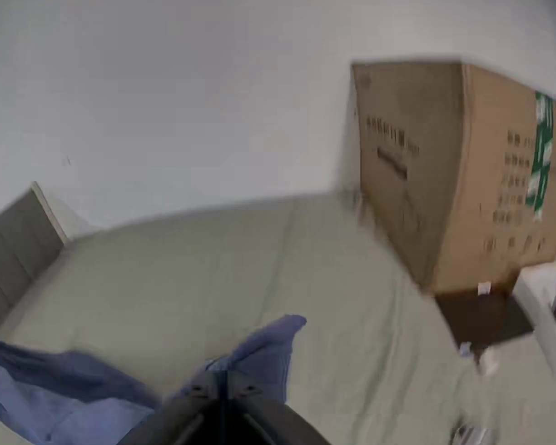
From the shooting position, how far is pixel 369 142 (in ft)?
2.900

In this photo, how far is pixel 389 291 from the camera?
1.898 feet

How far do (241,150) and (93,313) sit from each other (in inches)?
30.90

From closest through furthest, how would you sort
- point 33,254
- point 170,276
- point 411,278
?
point 411,278 → point 170,276 → point 33,254

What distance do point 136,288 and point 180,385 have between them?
0.384 meters

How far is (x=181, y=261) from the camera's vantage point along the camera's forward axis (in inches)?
30.31

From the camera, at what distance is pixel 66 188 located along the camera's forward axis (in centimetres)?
97.8

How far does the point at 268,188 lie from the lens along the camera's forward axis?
1067 millimetres

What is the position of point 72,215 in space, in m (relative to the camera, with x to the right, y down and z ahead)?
(-1.048, -0.080, 1.052)

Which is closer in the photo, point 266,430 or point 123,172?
point 266,430

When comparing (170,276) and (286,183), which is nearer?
(170,276)

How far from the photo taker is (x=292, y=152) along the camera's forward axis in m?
1.001

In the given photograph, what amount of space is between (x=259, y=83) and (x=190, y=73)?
0.251 m

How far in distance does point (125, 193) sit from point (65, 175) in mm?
347

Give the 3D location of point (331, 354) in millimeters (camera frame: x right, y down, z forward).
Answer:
(114, 248, 455)

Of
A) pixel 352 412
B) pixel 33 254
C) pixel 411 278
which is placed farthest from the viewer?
pixel 33 254

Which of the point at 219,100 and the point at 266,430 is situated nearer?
the point at 266,430

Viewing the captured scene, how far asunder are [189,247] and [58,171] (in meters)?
0.834

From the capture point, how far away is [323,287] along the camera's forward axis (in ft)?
2.007

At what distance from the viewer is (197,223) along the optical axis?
38.44 inches

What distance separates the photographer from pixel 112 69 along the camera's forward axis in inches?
30.09

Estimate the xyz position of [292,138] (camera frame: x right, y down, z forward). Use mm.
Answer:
(65, -321, 975)

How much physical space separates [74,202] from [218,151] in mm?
789
